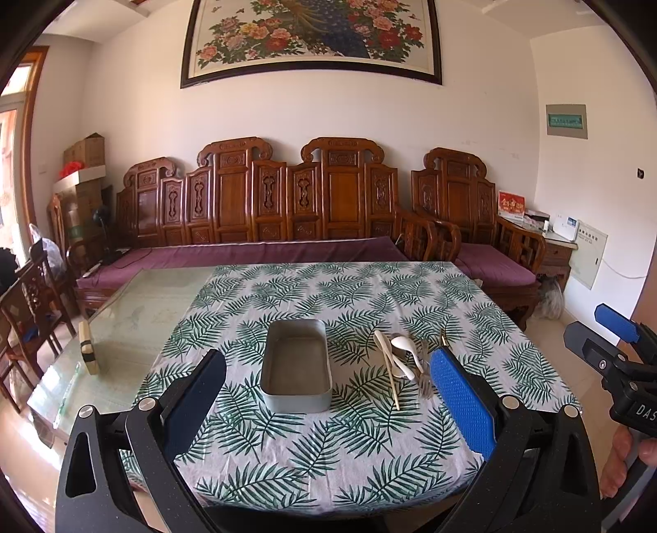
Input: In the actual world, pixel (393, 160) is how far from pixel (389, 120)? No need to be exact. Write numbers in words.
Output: twenty-eight centimetres
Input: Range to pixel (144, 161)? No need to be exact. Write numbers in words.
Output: one hundred thirty-seven centimetres
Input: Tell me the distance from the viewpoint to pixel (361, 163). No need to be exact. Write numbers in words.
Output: one hundred forty-six centimetres
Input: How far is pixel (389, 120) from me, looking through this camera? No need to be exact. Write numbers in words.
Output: one hundred thirty-nine centimetres
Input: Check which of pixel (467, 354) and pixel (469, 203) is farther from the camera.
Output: pixel (469, 203)
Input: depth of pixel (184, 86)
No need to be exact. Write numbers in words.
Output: one hundred sixteen centimetres
